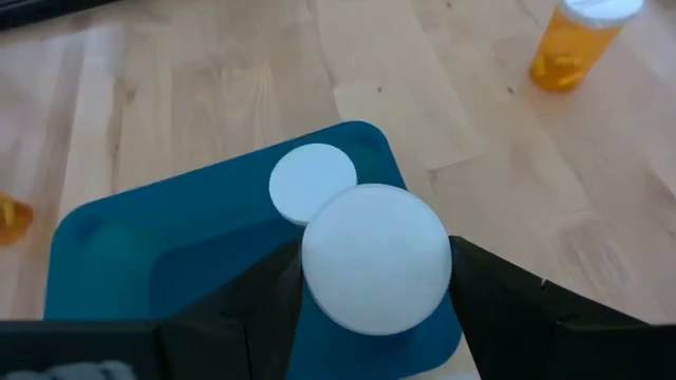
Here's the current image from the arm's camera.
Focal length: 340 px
From the white cap located at (x=376, y=257), how far is the spot at (x=336, y=327)? -> 0.124 m.
From the camera's point of view, which is nearer: the spot at (x=456, y=330) or the white cap located at (x=376, y=257)? -> The white cap located at (x=376, y=257).
How far are the spot at (x=493, y=261) and the spot at (x=577, y=103) from each other? -> 0.232 m.
0.1 m: is the spot at (x=336, y=327) farther than that from the camera? Write 1 for yes and 0 for no. -> 1
